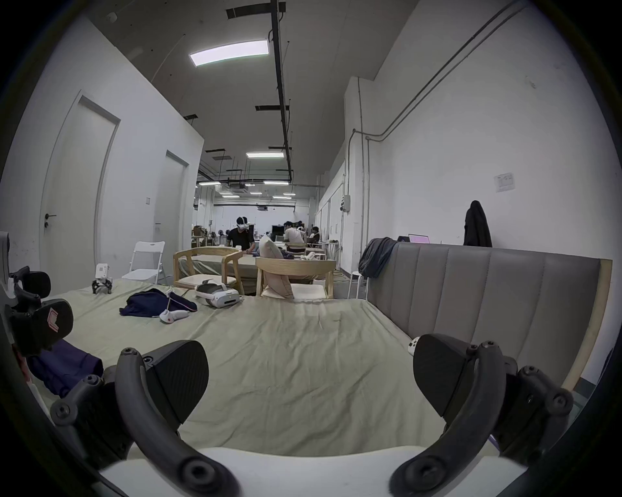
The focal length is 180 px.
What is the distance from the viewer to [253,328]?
2.187 ft

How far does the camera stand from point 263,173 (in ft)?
24.871

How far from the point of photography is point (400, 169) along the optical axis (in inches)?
113.11

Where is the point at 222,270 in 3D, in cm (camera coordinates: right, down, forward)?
(-64.8, 15.6, 124.8)

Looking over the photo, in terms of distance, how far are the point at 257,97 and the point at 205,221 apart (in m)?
5.046

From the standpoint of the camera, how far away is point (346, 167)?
4.363 m

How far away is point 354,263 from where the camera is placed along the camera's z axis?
3.810m

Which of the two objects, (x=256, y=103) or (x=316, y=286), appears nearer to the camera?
(x=316, y=286)

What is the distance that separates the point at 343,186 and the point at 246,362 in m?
4.727

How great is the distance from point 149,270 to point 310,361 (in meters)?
2.019

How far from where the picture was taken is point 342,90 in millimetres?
3926

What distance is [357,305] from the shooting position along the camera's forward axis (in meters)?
1.007

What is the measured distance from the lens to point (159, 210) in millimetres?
2402

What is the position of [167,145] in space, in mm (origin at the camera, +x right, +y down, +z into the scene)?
(-2431, -1762, 2154)

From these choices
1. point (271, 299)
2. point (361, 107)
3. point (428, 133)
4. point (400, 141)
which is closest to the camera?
point (271, 299)

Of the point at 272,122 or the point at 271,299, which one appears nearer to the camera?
the point at 271,299

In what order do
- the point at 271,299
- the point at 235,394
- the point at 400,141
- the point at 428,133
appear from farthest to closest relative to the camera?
the point at 400,141 → the point at 428,133 → the point at 271,299 → the point at 235,394

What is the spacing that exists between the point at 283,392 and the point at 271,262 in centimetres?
78.6

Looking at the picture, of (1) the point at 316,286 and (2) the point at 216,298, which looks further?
(1) the point at 316,286

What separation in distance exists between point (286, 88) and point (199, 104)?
2.913 metres

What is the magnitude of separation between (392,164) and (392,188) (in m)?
0.494

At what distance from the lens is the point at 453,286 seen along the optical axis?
0.428m

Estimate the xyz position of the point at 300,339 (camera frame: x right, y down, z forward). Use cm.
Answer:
(-3.8, 32.8, 61.6)
